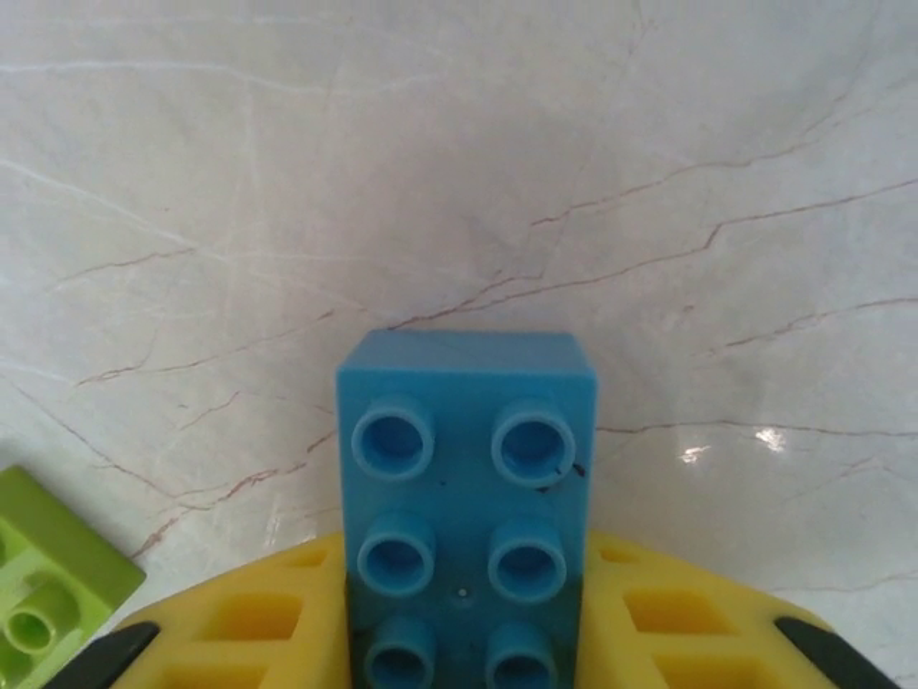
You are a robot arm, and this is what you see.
- Which way in the frame, right or left, does the green brick at (43, 603) need to be nudged to align with the gripper?
- right
- Which vertical direction in the frame gets the light blue lego at (466, 474) over to the green brick at (43, 603)?
- down
- The light blue lego at (466, 474) doesn't move. Which way, right or left, does the green brick at (43, 603) need to travel in the image to reach it?
- right
